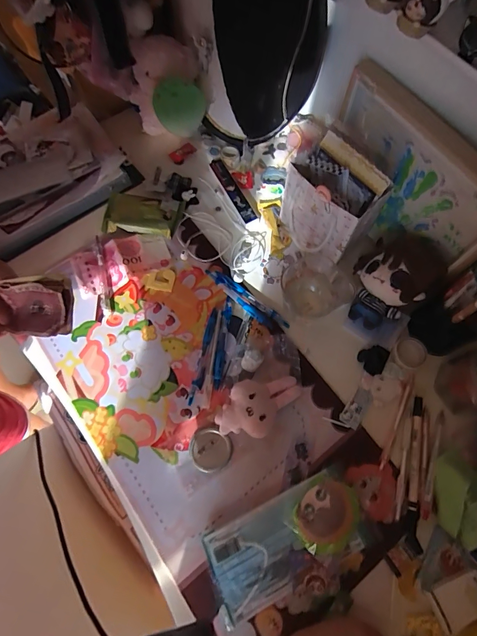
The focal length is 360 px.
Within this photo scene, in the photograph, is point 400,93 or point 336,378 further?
point 336,378

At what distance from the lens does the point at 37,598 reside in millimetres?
443

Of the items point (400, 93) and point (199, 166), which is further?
point (199, 166)

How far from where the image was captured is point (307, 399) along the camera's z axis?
51.0 cm

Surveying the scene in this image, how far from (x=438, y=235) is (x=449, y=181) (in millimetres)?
80

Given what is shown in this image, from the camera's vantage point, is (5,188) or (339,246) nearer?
(339,246)

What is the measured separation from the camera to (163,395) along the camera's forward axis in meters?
0.508

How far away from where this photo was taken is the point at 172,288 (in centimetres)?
56.3

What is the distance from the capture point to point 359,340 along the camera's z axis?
0.536 m

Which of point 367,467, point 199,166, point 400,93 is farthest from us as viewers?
point 199,166

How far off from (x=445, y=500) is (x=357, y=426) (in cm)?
13.0

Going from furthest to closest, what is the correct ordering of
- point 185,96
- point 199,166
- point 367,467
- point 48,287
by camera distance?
point 199,166
point 185,96
point 367,467
point 48,287

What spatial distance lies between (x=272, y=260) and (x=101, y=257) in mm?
273

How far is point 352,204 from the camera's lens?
0.485m

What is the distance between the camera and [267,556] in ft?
1.454

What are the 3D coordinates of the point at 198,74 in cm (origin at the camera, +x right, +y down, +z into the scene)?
(-6.5, -39.7, 57.4)

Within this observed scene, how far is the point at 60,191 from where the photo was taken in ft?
1.924

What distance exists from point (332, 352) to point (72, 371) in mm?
377

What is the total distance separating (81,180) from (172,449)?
0.449 m

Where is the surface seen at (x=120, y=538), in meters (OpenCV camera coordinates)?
(-0.187, 0.350, 0.597)

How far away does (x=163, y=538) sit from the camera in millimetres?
452

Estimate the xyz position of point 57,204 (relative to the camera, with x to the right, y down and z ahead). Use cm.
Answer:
(-29.0, -18.3, 58.2)

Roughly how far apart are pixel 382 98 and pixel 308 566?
1.852ft
